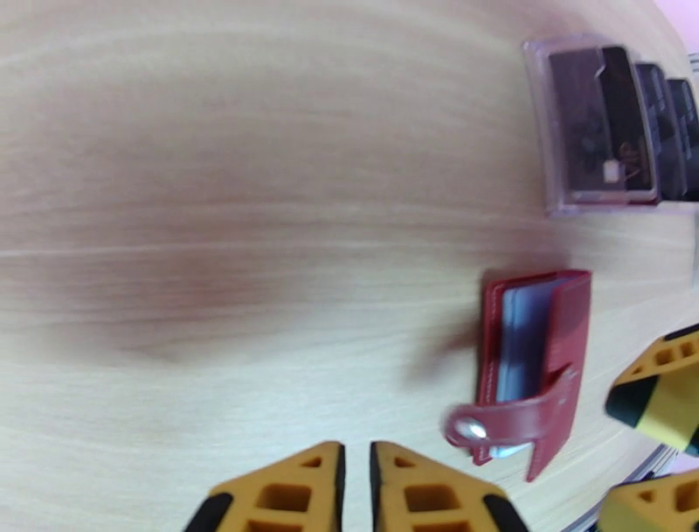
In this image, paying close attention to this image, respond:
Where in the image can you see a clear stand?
[544, 129]

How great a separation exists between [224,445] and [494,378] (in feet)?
0.429

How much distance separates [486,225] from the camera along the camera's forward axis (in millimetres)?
166

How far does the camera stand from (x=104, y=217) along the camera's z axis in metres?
0.110

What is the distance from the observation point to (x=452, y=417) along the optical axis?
14.3 cm

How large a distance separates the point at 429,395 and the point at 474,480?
100 mm

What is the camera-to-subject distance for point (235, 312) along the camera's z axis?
0.132m

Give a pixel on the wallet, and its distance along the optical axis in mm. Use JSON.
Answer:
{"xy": [572, 316], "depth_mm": 153}

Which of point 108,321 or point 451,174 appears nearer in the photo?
point 108,321

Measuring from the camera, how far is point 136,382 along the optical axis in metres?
0.120

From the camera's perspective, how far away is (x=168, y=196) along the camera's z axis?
119 mm

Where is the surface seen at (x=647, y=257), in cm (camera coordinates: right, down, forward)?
(26.1, -1.3, 23.8)

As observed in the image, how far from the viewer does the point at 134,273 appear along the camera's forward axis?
0.117 metres

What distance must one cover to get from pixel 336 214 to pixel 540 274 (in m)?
0.117

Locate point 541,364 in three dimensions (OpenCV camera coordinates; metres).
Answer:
(0.094, 0.045, 0.160)

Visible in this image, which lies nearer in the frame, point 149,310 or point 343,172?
point 149,310

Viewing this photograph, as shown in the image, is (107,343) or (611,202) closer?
(107,343)

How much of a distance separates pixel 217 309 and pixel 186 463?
0.234 feet

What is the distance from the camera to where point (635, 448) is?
0.959ft
